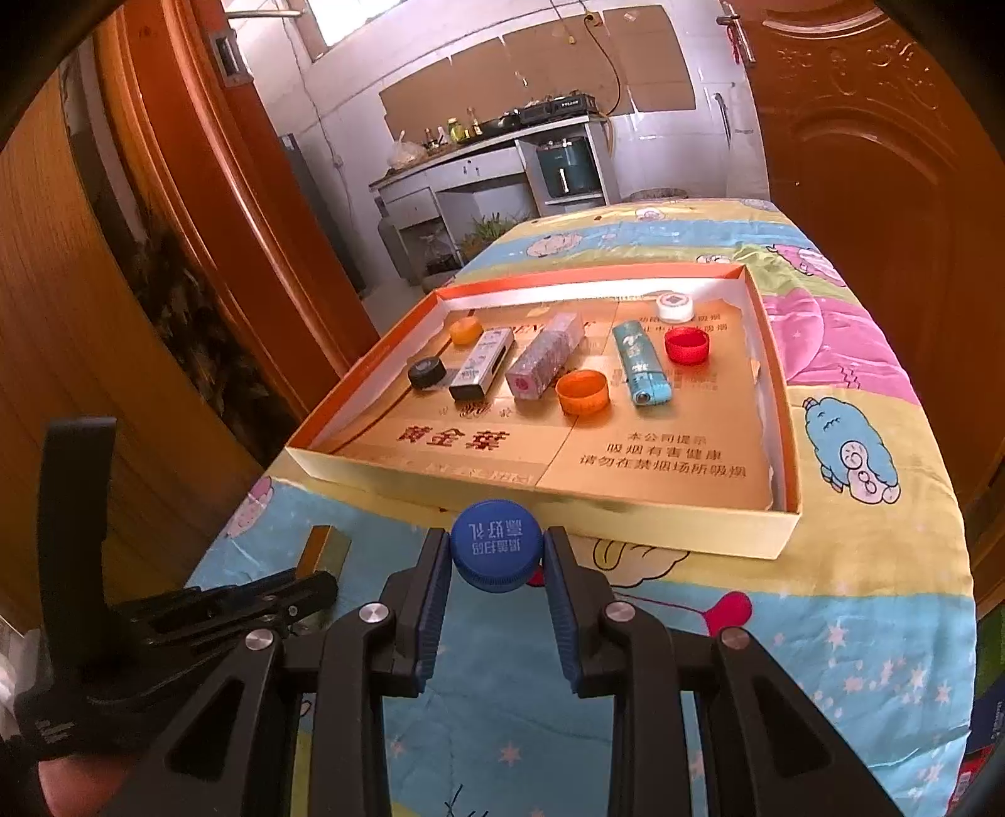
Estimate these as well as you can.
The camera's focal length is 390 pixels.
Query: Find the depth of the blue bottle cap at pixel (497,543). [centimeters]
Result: Roughly 11.5 cm from the viewpoint.
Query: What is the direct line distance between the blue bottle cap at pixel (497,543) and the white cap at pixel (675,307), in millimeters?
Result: It's about 227 mm.
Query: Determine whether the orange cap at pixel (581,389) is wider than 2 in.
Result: no
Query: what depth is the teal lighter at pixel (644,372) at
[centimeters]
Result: Close to 20.7 cm.
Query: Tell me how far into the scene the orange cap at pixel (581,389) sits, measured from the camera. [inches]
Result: Approximately 8.9 in.
